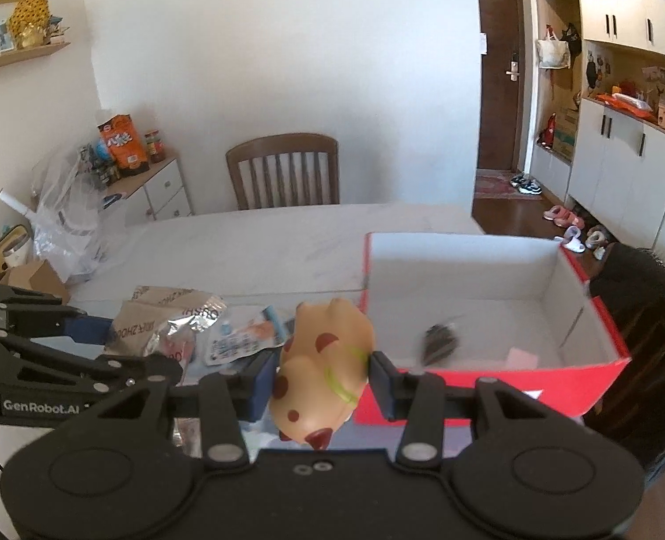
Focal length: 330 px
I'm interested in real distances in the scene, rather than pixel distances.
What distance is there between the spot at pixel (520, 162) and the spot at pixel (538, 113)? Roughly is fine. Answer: Roughly 55 cm.
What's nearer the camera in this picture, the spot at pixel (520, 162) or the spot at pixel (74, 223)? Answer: The spot at pixel (74, 223).
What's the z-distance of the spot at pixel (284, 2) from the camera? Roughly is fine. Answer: Roughly 91 cm.
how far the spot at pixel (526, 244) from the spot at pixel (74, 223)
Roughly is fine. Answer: Roughly 95 cm.
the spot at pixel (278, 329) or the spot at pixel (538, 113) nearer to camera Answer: The spot at pixel (278, 329).
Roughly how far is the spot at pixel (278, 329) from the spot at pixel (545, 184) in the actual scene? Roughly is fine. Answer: Roughly 297 cm.
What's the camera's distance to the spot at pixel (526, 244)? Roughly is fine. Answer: Roughly 39 cm.
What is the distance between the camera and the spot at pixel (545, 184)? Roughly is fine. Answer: Roughly 244 cm.
